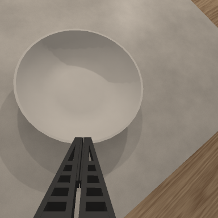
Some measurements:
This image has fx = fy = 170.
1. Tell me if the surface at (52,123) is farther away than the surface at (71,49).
No.
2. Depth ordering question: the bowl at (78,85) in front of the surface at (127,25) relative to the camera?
Yes.
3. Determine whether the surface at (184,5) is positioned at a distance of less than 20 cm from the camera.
No.
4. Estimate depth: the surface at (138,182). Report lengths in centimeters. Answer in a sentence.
Measured from the camera, the surface at (138,182) is 24.2 cm away.
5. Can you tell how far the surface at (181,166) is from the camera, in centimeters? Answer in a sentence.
The surface at (181,166) sits 26.4 cm from the camera.
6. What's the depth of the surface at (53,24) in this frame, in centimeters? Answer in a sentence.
The surface at (53,24) appears at a camera distance of 30.1 cm.
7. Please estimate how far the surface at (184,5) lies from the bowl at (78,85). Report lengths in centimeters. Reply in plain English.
Straight-line distance, the surface at (184,5) to the bowl at (78,85): 31.3 cm.
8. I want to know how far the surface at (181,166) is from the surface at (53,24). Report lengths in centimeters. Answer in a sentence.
The surface at (181,166) and the surface at (53,24) sit about 31.4 cm from each other.
